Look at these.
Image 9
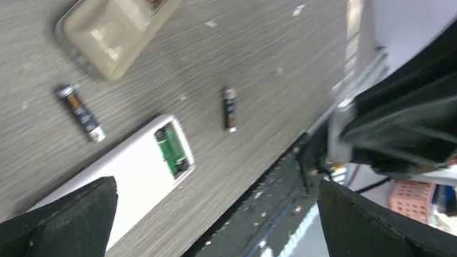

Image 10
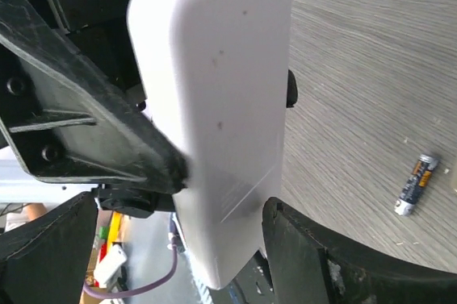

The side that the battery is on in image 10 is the right.
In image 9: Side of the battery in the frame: left.
